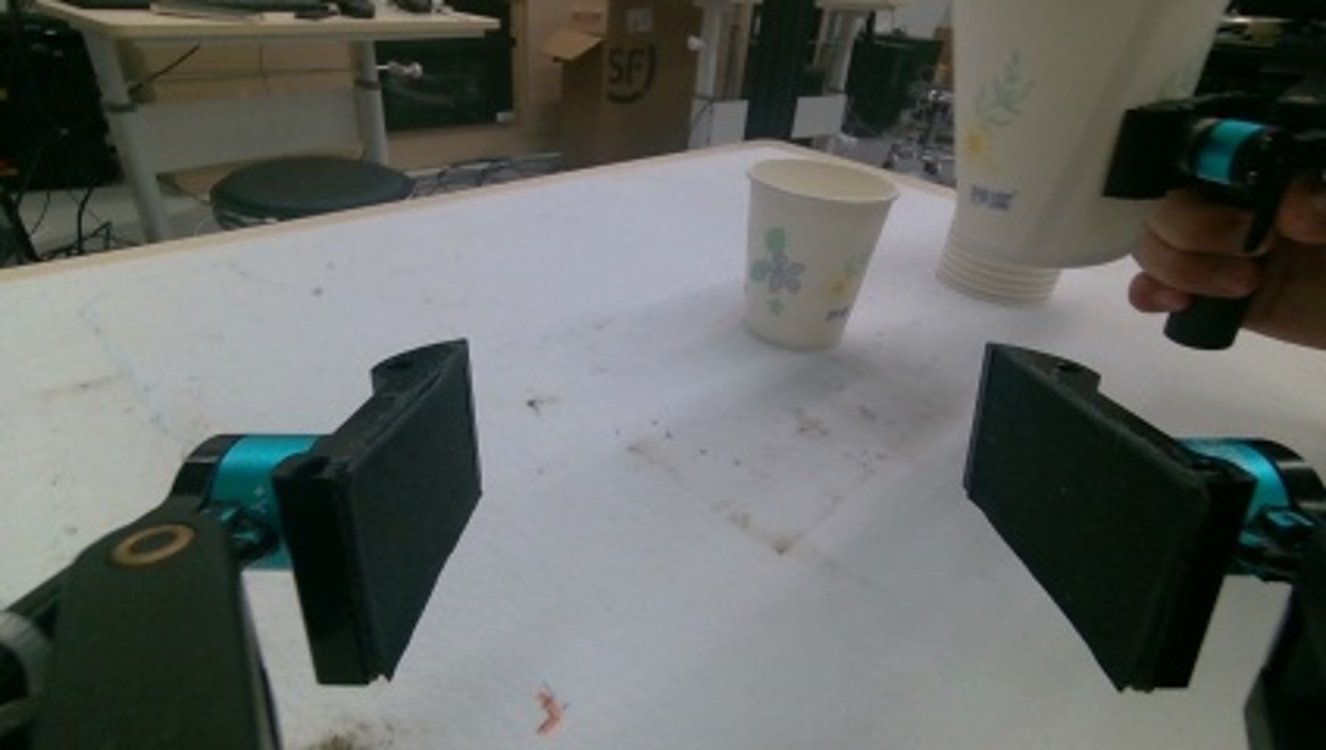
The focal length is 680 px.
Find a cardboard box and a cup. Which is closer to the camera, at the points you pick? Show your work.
Cardboard box: pixel (620, 48), depth ~ 247.8 cm
Cup: pixel (802, 304), depth ~ 32.9 cm
Compare the depths: 32.9 < 247.8
Answer: cup
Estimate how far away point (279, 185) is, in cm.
112.5
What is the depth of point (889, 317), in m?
0.390
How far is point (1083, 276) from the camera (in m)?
0.478
